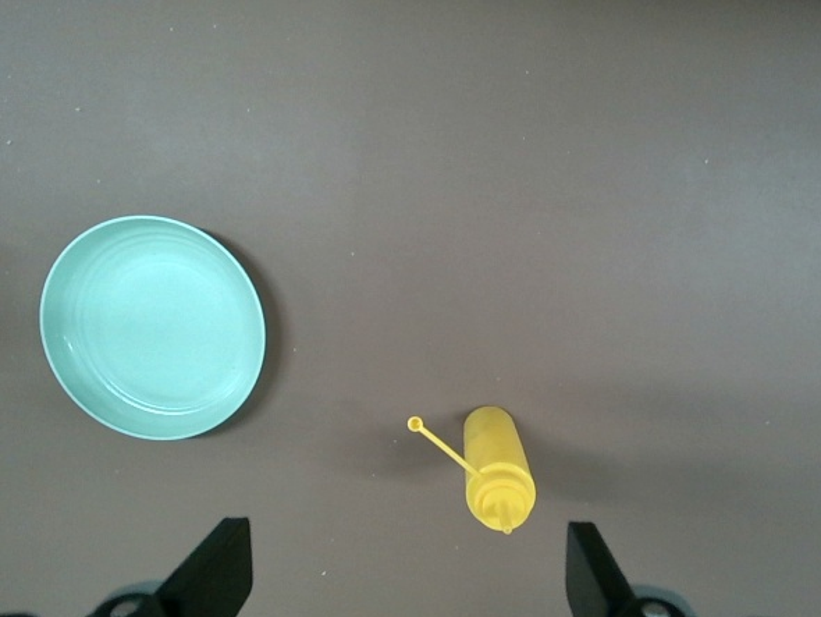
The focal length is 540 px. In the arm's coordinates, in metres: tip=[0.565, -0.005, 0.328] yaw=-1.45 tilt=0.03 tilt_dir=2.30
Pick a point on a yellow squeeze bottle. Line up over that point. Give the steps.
Yellow squeeze bottle: at (498, 477)
Spot straight below the gripper: (441, 354)
Gap right in the image ≈ 0.041 m
Gap up in the image ≈ -0.057 m
Image right, in the arm's axes = (cos(yaw), sin(yaw)) = (cos(-1.45), sin(-1.45)) = (0.121, -0.993)
Image up, in the arm's axes = (-sin(yaw), cos(yaw)) = (0.993, 0.121)
Move = gap right * image right + gap up * image up = 0.041 * (0.121, -0.993) + (-0.057) * (0.993, 0.121) = (-0.052, -0.048) m
Goal = tip + move = (0.565, -0.005) + (-0.052, -0.048) = (0.513, -0.053) m
Distance to move = sqrt((-0.052)^2 + (-0.048)^2) = 0.071 m
Lined up before moving (within 0.02 m)? 0.071 >= 0.02, so no
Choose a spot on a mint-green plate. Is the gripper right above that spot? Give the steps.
Mint-green plate: at (153, 330)
Spot straight below the gripper: (441, 354)
Gap right in the image ≈ -0.261 m
Gap up in the image ≈ 0.026 m
Image right, in the arm's axes = (cos(yaw), sin(yaw)) = (cos(-1.45), sin(-1.45)) = (0.121, -0.993)
Image up, in the arm's axes = (-sin(yaw), cos(yaw)) = (0.993, 0.121)
Move = gap right * image right + gap up * image up = -0.261 * (0.121, -0.993) + 0.026 * (0.993, 0.121) = (-0.006, 0.262) m
Goal = tip + move = (0.565, -0.005) + (-0.006, 0.262) = (0.559, 0.257) m
Distance to move = sqrt((-0.006)^2 + 0.262^2) = 0.262 m
Lined up (within 0.02 m)? 0.262 >= 0.02, so no
